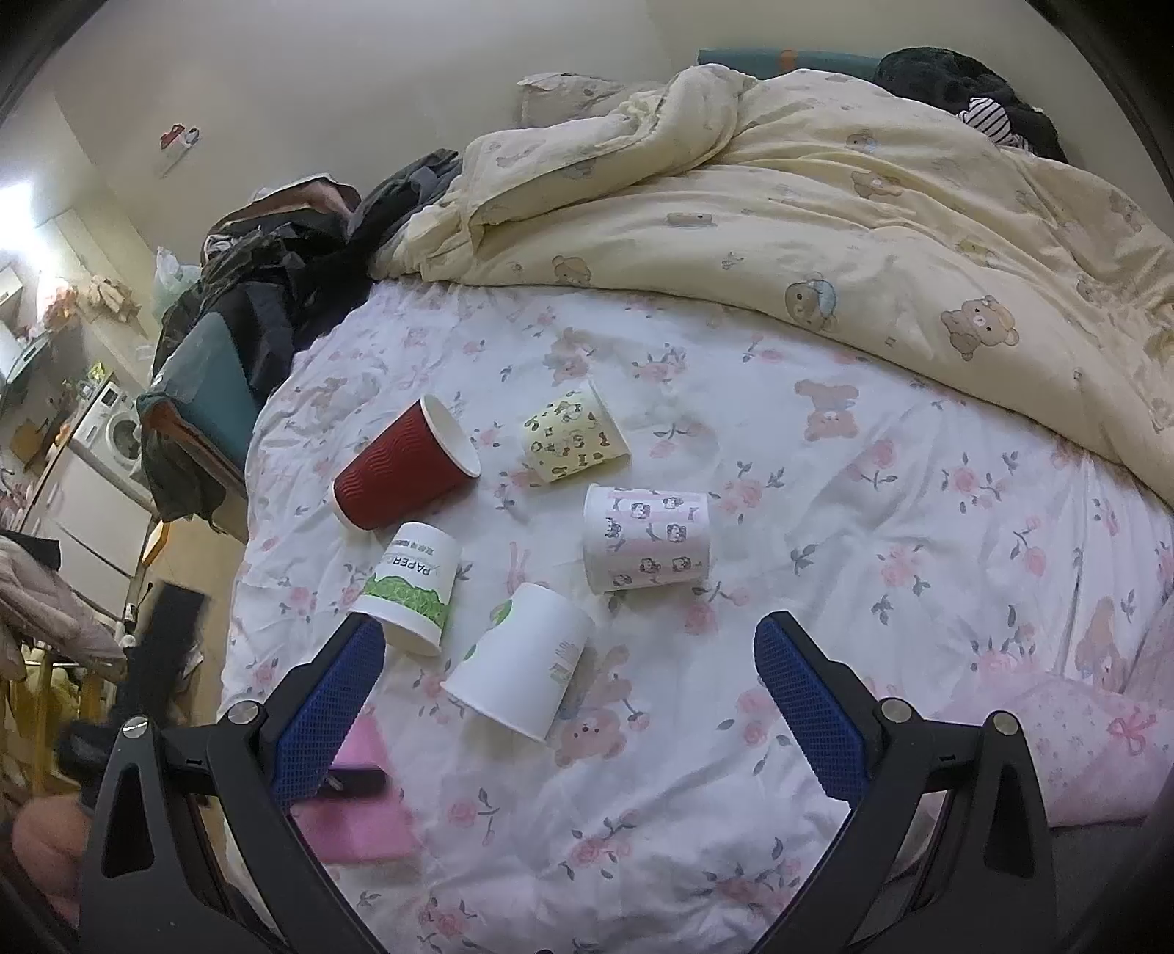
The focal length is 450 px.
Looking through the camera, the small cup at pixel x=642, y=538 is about 24.5 centimetres away.
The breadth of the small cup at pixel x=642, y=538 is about 7.0 centimetres.
